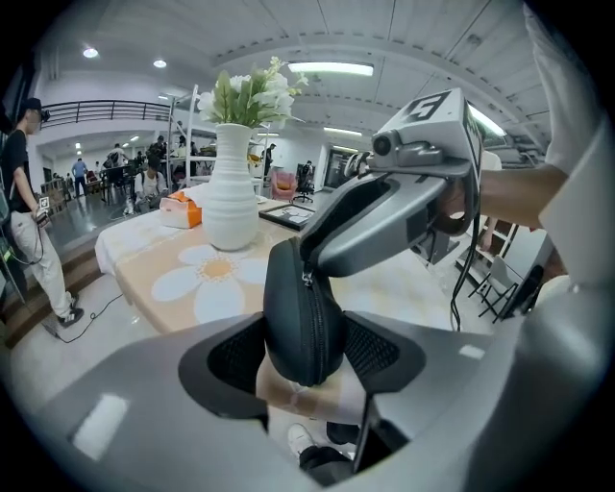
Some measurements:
Q: Need depth of the daisy-print cloth at pixel column 192, row 280 from the camera. (in cm)
A: 17.5 centimeters
Q: Need depth of the spot at pixel column 200, row 273 from the camera. (in cm)
A: 18.9 centimeters
Q: Need depth of the spot at pixel column 191, row 277 from the camera. (in cm)
A: 17.9 centimeters
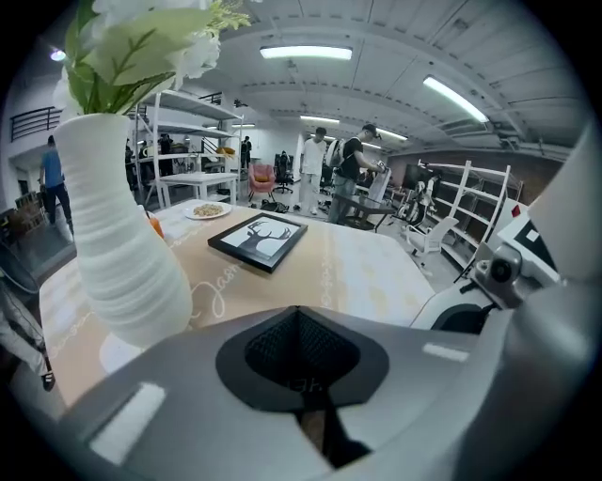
Q: Need depth of the spot at pixel column 237, row 241 from the camera. (in cm)
A: 28.1 centimeters
Q: Need depth of the spot at pixel column 379, row 306 from the camera. (in cm)
A: 19.1 centimeters
Q: Need depth of the spot at pixel column 275, row 198 from the camera. (in cm)
A: 368.6 centimeters
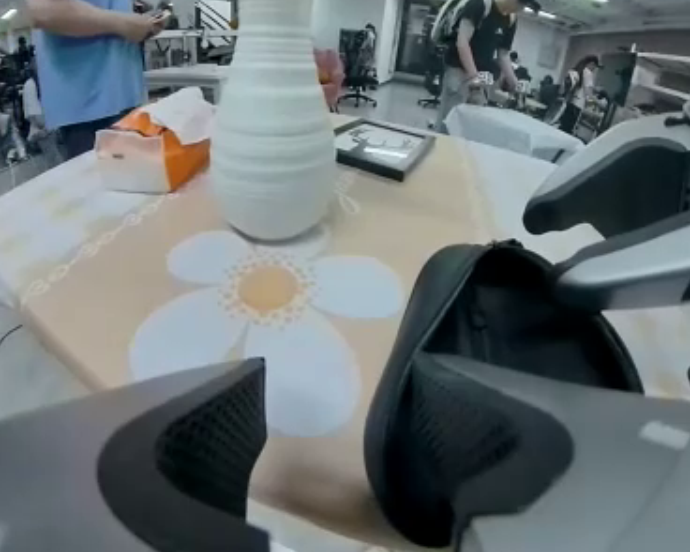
Q: Need depth of the spot at pixel column 529, row 130 from the camera. (in cm)
A: 140.7 centimeters
Q: Need depth of the orange tissue box at pixel column 156, row 151 from the camera. (in cm)
A: 22.7 centimeters
Q: Need depth of the white ribbed vase at pixel column 274, row 104 from the camera. (in cm)
A: 15.0 centimeters
